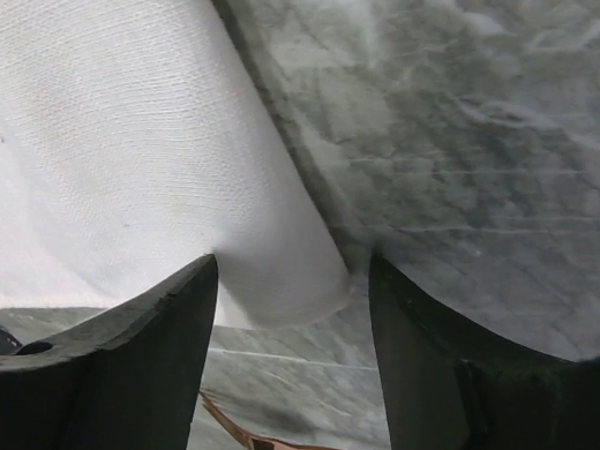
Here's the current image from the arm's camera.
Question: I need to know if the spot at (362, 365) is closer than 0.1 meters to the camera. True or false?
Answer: false

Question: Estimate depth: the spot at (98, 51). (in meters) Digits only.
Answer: 0.121

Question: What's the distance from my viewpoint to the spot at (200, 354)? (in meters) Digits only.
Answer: 0.129

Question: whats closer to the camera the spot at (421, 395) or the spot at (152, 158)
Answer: spot at (421, 395)

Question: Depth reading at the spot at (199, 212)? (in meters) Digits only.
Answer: 0.147

